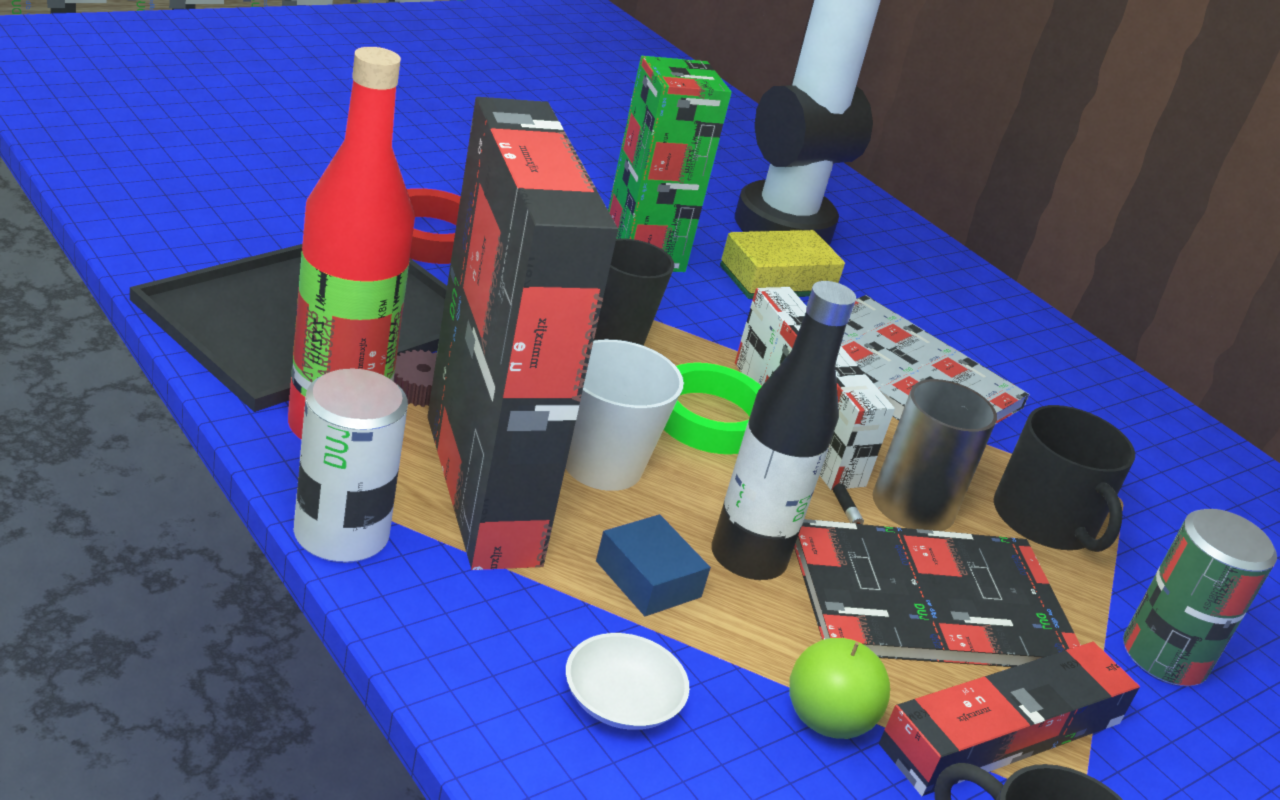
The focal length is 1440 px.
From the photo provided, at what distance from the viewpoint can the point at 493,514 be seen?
3.215 ft

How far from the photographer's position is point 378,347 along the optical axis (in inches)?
41.13

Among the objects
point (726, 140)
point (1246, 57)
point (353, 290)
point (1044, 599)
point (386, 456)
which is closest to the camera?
point (386, 456)

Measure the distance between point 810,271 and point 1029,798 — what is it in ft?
2.199

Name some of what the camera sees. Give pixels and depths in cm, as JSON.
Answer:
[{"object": "bowl", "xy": [627, 681], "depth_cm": 94.2}]

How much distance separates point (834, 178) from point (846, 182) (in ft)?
0.049

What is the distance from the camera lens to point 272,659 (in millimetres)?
1952

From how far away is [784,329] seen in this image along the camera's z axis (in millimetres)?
1224

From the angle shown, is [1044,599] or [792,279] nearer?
[1044,599]

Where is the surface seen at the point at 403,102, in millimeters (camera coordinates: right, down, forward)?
(-268, -337, 1628)

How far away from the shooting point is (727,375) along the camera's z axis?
1.243 m

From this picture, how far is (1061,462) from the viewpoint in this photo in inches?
44.58

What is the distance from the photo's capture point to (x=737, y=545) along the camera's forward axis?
1.049m

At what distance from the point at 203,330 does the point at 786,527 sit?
1.656 ft

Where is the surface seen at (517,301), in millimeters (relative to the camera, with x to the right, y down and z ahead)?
(-76, -61, 891)

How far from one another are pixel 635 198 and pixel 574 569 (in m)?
0.464

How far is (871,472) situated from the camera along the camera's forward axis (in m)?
1.208
